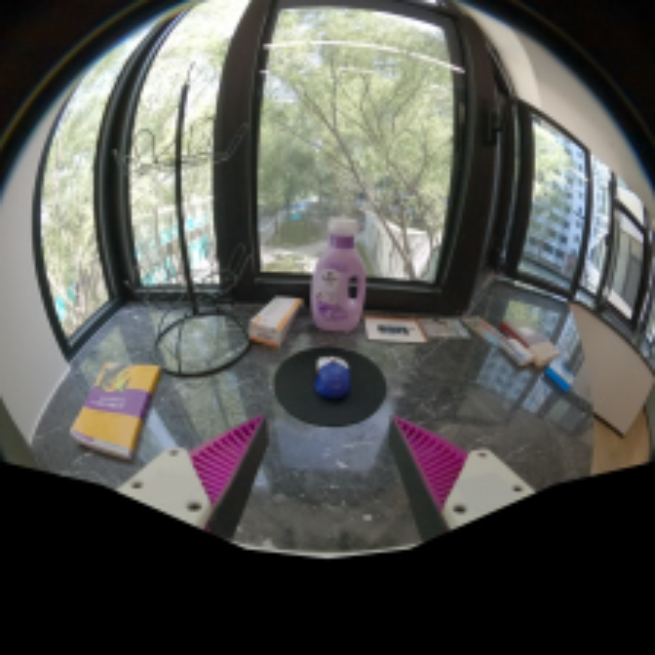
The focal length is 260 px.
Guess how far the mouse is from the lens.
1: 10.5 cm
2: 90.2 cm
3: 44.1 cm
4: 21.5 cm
3: 44.1 cm
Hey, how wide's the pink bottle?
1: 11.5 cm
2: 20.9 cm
1: 11.5 cm
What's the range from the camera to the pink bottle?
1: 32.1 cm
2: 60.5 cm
2: 60.5 cm
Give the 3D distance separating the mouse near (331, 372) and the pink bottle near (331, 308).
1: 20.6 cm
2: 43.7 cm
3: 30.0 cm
1: 20.6 cm
